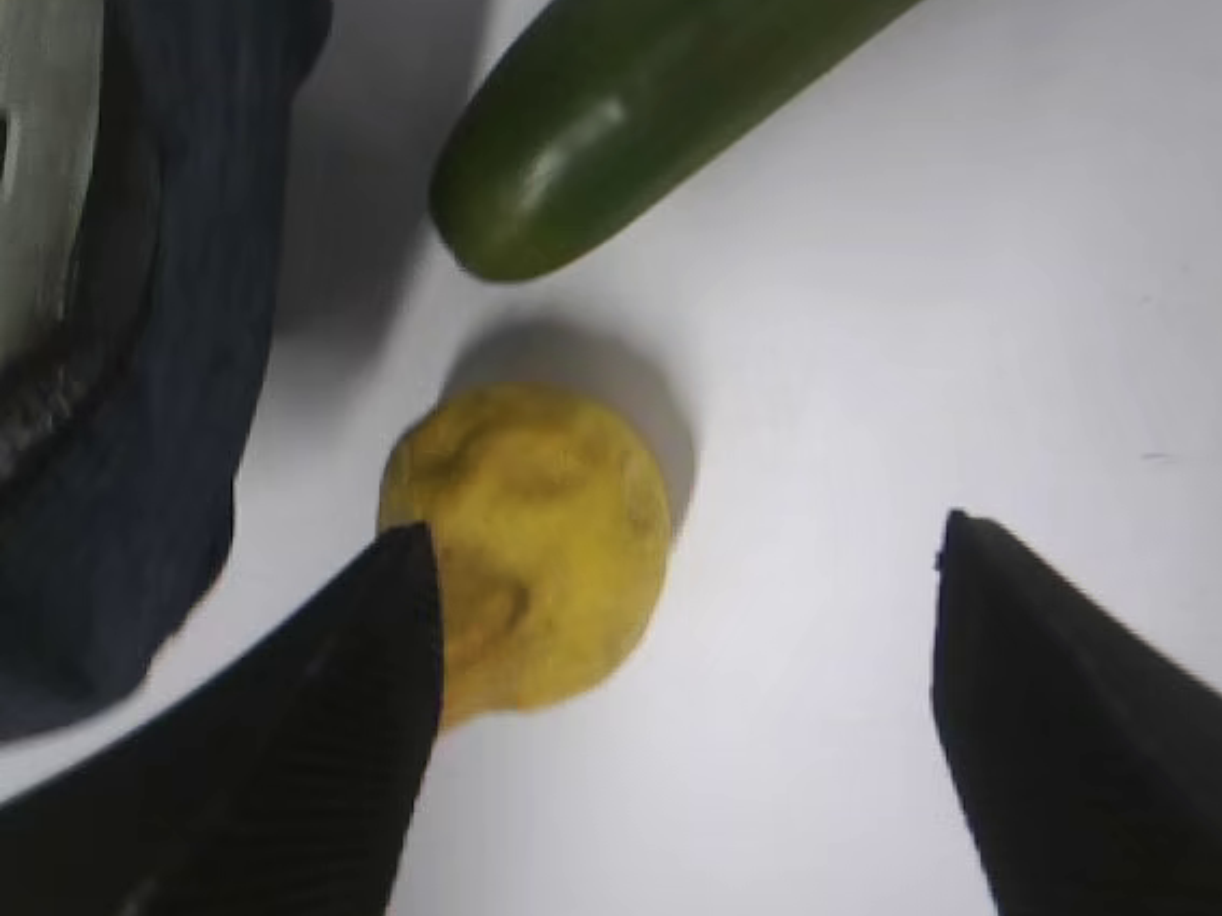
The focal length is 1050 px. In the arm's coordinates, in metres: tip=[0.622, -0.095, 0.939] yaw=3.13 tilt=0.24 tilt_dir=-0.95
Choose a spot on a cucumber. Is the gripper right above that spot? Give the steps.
Cucumber: at (720, 5)
Going straight down, the gripper lands at: (761, 339)
Gap right in the image ≈ -0.007 m
Gap up in the image ≈ 0.077 m
Image right, in the arm's axes = (cos(yaw), sin(yaw)) = (cos(3.13), sin(3.13)) = (-1.000, 0.012)
Image up, in the arm's axes = (-sin(yaw), cos(yaw)) = (-0.012, -1.000)
Move = gap right * image right + gap up * image up = -0.007 * (-1.000, 0.012) + 0.077 * (-0.012, -1.000) = (0.006, -0.077) m
Goal = tip + move = (0.622, -0.095) + (0.006, -0.077) = (0.628, -0.172) m
Distance to move = sqrt(0.006^2 + (-0.077)^2) = 0.077 m
Lined up (within 0.02 m)? 0.077 >= 0.02, so no
